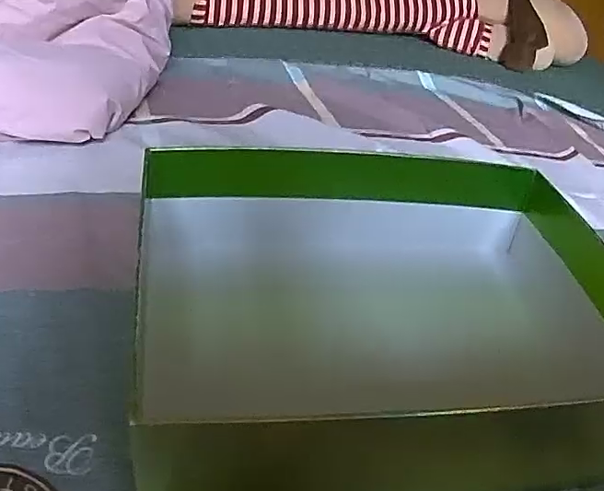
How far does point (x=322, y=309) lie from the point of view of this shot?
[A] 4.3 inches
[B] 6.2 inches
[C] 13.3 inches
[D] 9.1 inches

C

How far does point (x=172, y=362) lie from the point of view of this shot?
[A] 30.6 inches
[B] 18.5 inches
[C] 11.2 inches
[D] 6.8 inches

C

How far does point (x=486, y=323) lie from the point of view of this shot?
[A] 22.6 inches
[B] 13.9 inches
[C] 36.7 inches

B

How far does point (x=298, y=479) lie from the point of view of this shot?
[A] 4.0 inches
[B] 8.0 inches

B

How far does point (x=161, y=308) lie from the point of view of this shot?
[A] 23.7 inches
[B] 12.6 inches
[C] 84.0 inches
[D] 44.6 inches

B

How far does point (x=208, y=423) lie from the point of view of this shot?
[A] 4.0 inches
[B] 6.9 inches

B

